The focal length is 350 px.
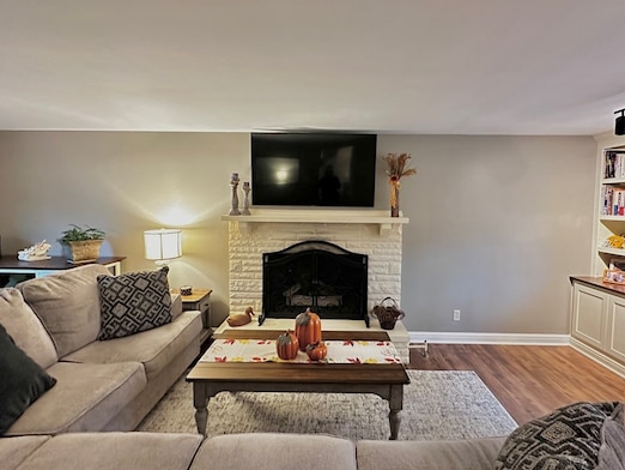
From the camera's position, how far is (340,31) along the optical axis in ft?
4.81

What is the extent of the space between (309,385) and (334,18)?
1.84 m

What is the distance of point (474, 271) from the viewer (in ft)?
12.4

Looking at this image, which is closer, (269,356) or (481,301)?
(269,356)

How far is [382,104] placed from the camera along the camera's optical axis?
257 cm

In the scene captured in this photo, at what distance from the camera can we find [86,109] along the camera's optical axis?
9.53 ft

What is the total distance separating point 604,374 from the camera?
3.11 m

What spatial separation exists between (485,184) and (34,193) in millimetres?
4914

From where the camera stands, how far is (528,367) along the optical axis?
3256 millimetres

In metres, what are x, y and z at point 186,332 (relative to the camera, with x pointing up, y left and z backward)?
(-0.77, 1.00, -2.88)

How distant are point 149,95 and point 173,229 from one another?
5.63ft

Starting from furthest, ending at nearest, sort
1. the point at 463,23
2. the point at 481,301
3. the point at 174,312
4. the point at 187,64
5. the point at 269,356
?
the point at 481,301, the point at 174,312, the point at 269,356, the point at 187,64, the point at 463,23

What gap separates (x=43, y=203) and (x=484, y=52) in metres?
4.45

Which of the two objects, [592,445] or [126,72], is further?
[126,72]

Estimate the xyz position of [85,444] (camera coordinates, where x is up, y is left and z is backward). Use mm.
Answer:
(-841, 914, -1495)

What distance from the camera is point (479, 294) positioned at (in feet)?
12.5

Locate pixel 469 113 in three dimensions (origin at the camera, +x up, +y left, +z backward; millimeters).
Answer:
(995, -1289, -2768)

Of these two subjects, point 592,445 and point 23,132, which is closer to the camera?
point 592,445

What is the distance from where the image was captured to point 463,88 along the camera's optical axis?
2157 millimetres

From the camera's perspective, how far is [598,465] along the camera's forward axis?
87cm

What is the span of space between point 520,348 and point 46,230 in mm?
5282

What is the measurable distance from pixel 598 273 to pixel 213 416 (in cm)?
397

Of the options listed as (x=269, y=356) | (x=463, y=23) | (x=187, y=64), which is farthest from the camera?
(x=269, y=356)
